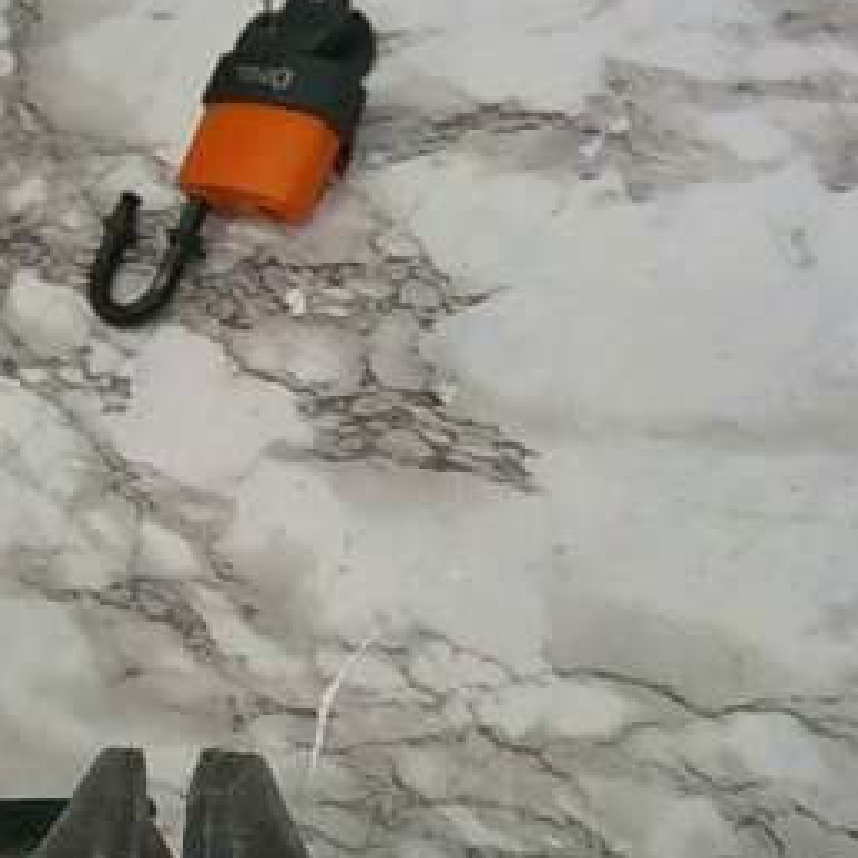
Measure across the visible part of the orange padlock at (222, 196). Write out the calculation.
Actual size: about 10.8 cm
Edges: (132, 323), (355, 12)
Size in the image = sqrt((355 - 132)^2 + (323 - 12)^2) = 383 px
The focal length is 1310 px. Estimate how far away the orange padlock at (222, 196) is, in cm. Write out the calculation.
Distance = focal length * actual size / size in the image = 1310 * 10.8 / 383 = 36.9 cm
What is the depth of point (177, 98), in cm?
40.5
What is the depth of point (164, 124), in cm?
40.5
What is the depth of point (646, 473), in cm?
30.6
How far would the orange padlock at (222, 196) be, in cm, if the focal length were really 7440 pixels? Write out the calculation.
Distance = focal length * actual size / size in the image = 7440 * 10.8 / 383 = 209.8 cm
